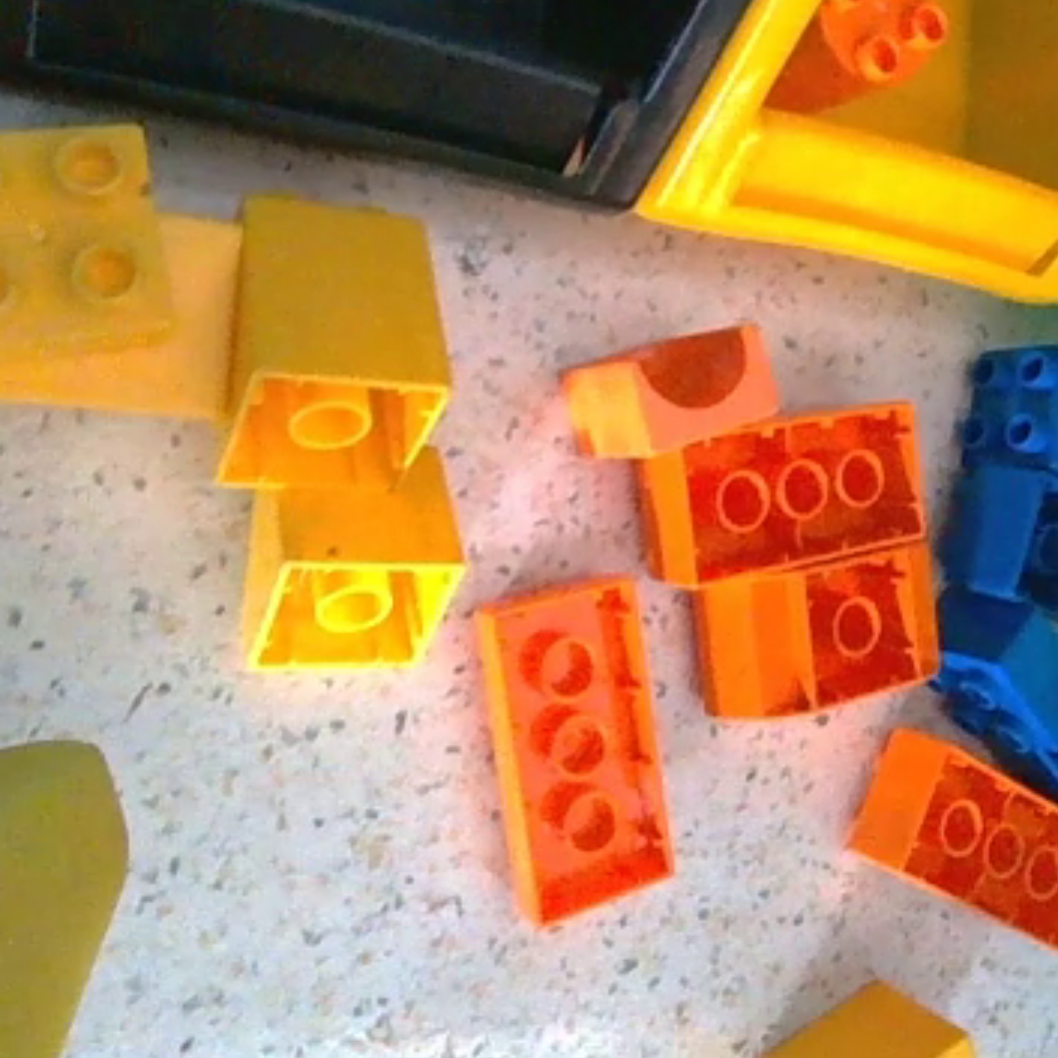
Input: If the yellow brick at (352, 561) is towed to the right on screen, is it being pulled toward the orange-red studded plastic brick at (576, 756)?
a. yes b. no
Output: a
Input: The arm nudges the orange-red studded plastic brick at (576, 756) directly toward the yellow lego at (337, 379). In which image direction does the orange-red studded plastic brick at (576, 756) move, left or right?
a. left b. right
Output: a
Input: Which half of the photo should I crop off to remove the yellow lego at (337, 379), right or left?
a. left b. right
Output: a
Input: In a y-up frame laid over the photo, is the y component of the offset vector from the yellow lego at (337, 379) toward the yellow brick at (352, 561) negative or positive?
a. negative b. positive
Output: a
